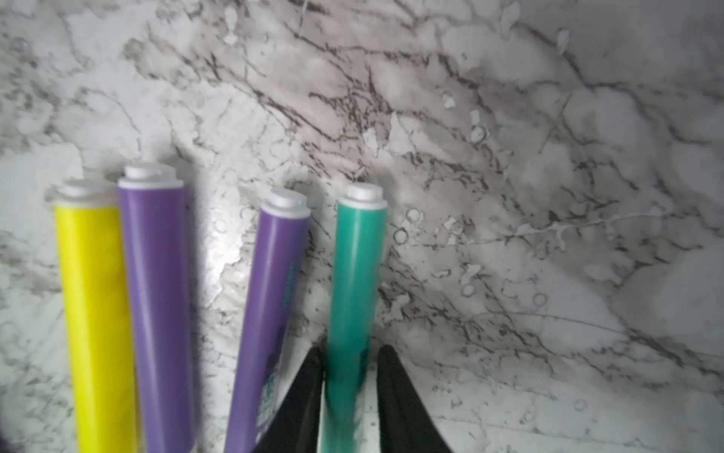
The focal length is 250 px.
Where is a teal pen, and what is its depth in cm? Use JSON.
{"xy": [357, 274], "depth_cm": 7.7}
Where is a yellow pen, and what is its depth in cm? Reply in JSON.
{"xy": [94, 314], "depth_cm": 7.7}
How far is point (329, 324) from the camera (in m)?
0.086
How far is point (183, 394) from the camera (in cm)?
9.1
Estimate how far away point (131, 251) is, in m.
0.073
